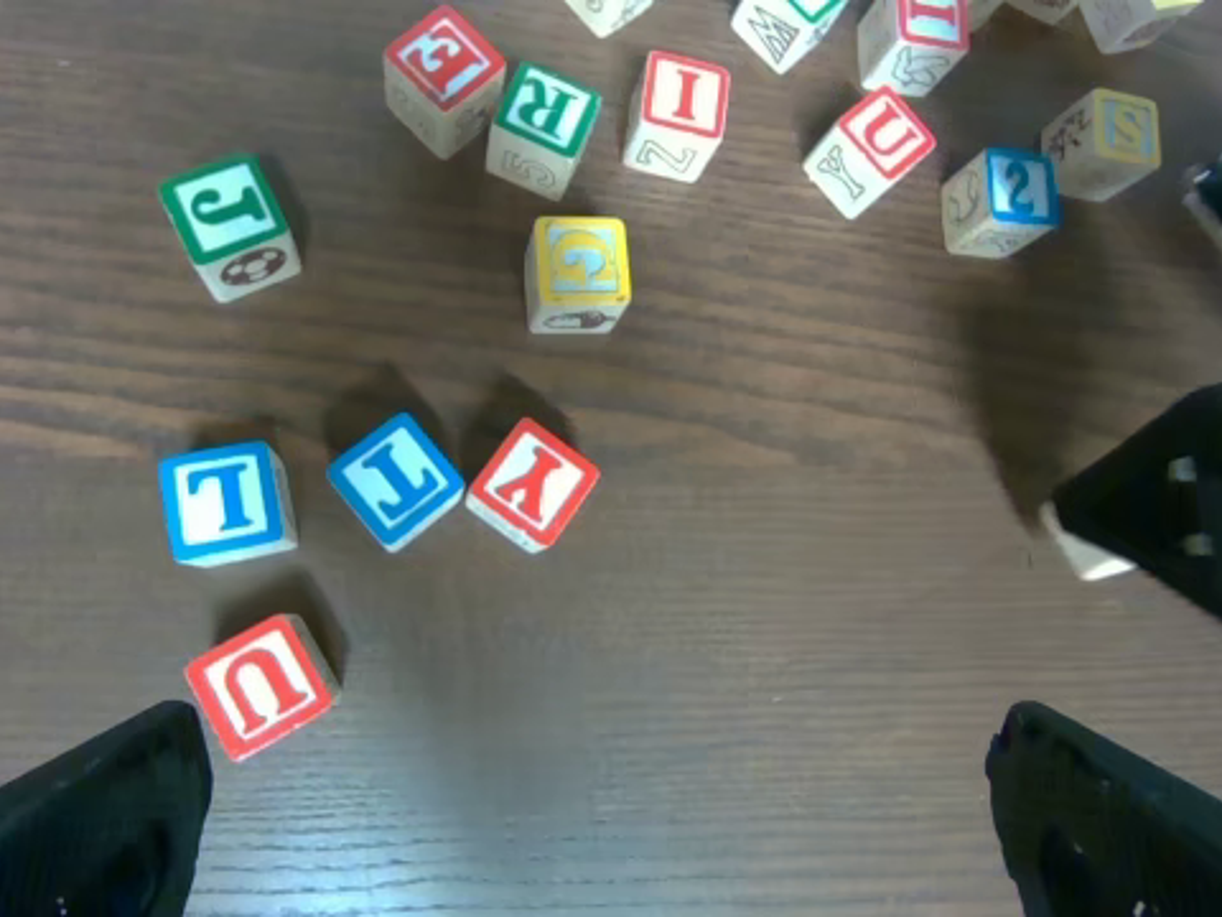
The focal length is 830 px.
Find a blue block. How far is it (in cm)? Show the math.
Position in the image: (395, 480)
Edges: (365, 440), (431, 524)
Apparent size = sqrt((431 - 365)^2 + (524 - 440)^2) = 107 px
Real size: about 3.2 cm
Distance from the camera = focal length * real size / apparent size = 830 * 3.2 / 107 = 24.8 cm
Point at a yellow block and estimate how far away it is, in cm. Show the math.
Position in the image: (581, 253)
Edges: (535, 262), (627, 262)
Apparent size = 627 - 535 = 92 px
Real size: about 3.0 cm
Distance from the camera = focal length * real size / apparent size = 830 * 3.0 / 92 = 27.1 cm
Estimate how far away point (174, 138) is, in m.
0.281
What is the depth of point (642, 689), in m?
0.279
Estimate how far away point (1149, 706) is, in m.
0.316
